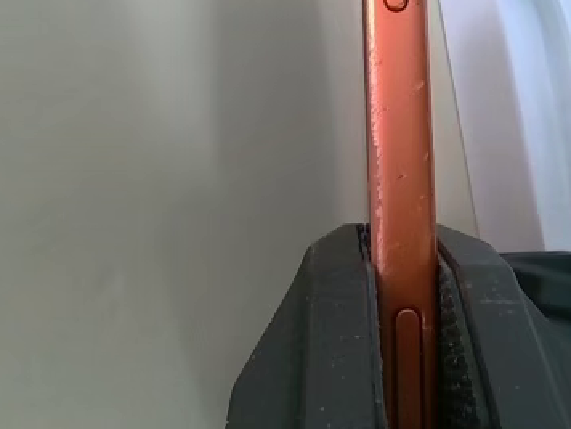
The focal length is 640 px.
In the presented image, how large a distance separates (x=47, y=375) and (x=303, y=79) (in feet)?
0.287

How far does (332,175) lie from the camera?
15.5cm

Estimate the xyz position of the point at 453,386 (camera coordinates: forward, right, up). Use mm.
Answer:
(68, 18, -18)

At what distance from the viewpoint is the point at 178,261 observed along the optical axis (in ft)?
0.403

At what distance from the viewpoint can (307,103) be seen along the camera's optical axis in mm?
153

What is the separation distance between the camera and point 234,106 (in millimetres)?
139

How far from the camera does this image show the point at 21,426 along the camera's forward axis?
4.02 inches

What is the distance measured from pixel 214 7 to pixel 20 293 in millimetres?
73

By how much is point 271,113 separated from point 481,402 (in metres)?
0.097

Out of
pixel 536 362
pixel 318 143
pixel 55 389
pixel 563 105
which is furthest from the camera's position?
pixel 563 105

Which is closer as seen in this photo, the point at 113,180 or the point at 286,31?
the point at 113,180

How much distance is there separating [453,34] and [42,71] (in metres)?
0.137

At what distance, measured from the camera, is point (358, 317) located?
6.8 centimetres

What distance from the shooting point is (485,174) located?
200 mm

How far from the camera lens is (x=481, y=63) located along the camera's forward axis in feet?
0.650

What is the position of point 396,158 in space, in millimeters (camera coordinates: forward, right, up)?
(81, 14, 7)

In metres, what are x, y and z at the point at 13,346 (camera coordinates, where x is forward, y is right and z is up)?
(0.103, -0.042, -0.021)

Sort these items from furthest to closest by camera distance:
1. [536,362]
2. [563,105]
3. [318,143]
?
[563,105]
[318,143]
[536,362]

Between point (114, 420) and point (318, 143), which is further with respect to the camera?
point (318, 143)

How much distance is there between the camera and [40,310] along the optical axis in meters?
0.106

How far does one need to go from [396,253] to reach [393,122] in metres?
0.017

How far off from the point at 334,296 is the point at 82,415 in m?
0.058
